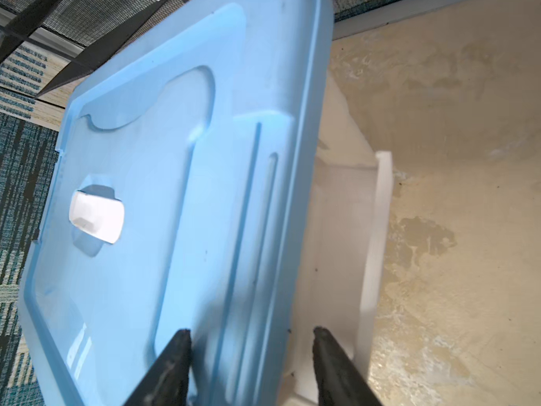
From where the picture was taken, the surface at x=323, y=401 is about 3.2 in away.
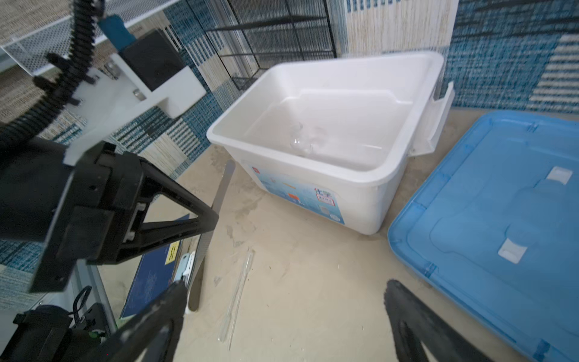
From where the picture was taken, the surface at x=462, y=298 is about 9.7 in away.
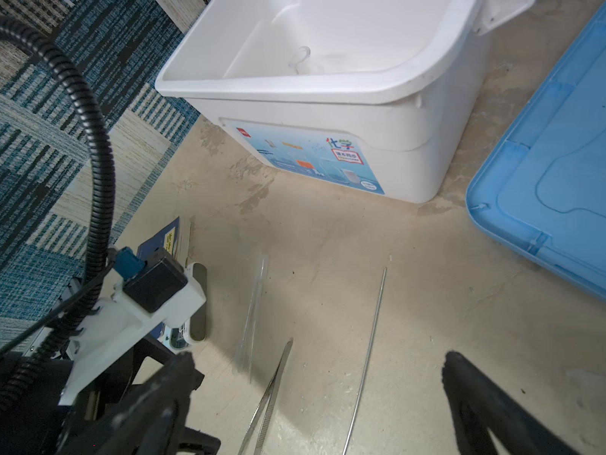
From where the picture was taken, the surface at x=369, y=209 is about 11.7 in away.
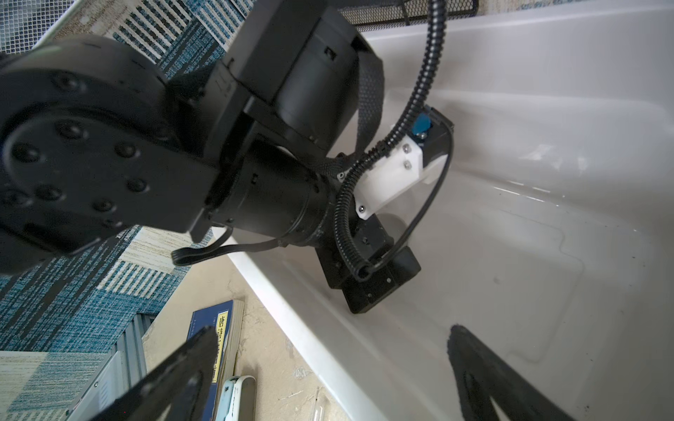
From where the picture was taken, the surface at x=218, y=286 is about 17.9 in away.
